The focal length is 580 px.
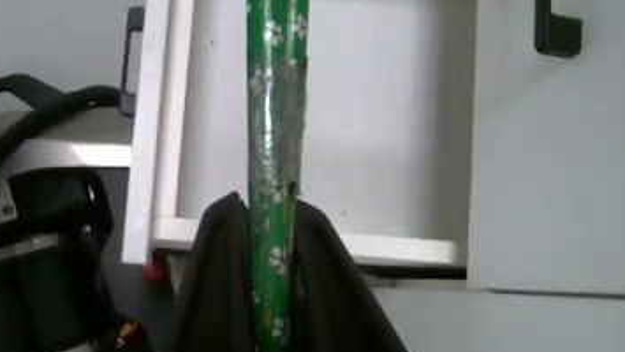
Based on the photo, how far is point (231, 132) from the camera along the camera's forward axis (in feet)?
1.98

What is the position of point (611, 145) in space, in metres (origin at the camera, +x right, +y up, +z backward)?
(0.150, 0.014, -0.316)

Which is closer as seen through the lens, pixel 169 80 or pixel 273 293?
pixel 273 293

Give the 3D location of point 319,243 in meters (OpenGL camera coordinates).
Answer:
(0.001, -0.013, -0.110)

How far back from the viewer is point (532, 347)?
0.35 meters

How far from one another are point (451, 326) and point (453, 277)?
74 millimetres

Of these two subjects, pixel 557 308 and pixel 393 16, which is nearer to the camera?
pixel 557 308

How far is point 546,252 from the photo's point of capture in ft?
1.15

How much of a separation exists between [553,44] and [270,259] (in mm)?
303

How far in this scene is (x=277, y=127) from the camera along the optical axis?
0.10 meters

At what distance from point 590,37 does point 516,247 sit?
0.418 feet

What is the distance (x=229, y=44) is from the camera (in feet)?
2.03

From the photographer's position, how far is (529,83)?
0.39m

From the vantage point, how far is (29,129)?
25.99 inches

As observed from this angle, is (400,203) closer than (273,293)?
No

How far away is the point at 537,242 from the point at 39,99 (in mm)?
633

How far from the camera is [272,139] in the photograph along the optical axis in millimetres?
103

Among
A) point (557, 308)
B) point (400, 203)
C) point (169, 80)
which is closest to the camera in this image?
point (557, 308)

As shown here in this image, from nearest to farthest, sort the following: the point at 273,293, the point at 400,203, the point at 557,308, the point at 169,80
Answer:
1. the point at 273,293
2. the point at 557,308
3. the point at 169,80
4. the point at 400,203

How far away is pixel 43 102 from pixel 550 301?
0.64 meters

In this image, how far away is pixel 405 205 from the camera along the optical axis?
0.64 meters

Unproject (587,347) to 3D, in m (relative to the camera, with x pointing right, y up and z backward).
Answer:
(0.140, -0.089, -0.307)

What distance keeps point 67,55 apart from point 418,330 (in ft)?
2.47
